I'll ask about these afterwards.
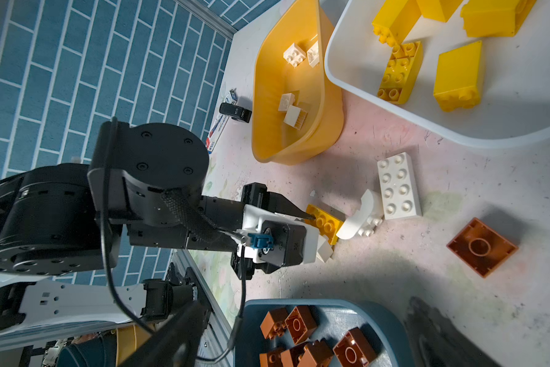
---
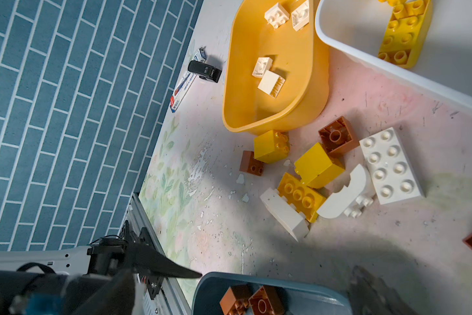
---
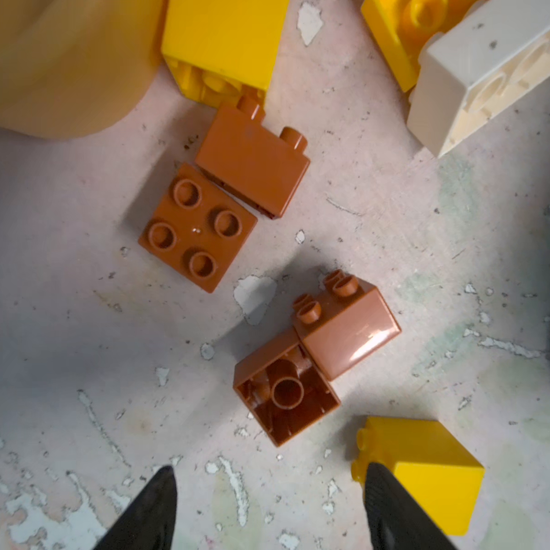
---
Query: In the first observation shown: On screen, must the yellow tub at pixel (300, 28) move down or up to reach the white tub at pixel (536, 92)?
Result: down
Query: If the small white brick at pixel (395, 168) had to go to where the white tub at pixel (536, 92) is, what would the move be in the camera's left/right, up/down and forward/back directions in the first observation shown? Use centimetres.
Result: 9.1 to the right, 5.4 up, 5.5 back
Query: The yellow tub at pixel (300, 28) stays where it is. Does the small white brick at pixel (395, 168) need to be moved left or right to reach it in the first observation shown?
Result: left
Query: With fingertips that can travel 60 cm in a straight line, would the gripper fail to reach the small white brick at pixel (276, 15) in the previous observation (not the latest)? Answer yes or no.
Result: No
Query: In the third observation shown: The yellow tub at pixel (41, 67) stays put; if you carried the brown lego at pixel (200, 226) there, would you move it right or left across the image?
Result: left
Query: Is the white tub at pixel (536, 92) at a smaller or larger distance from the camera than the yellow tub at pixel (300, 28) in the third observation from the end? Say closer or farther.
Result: closer
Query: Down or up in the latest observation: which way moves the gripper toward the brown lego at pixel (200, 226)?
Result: up
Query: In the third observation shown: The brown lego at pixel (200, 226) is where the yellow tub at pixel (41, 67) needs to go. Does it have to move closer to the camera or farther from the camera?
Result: farther
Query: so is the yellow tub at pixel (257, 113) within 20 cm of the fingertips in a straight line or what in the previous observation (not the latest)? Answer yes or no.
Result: No
